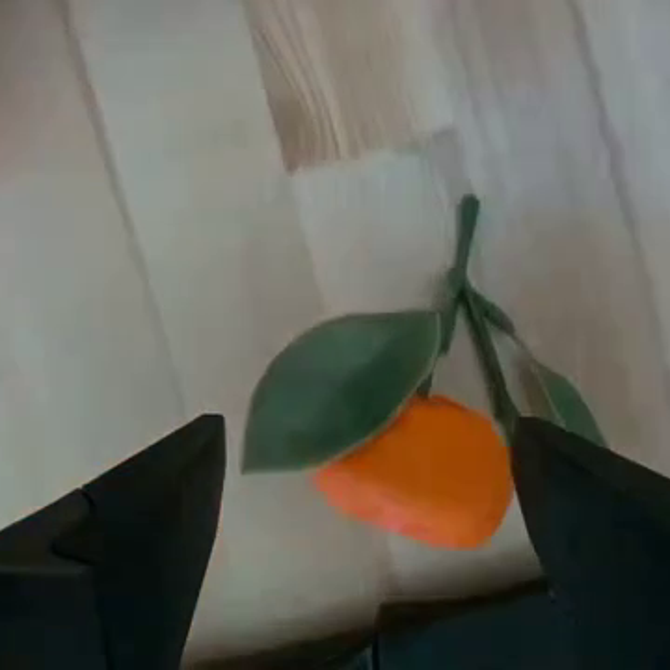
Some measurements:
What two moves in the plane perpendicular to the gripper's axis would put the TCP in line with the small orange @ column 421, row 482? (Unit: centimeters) 1.2 to the right / 1.9 down
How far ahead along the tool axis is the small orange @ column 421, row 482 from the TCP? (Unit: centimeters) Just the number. 1.4
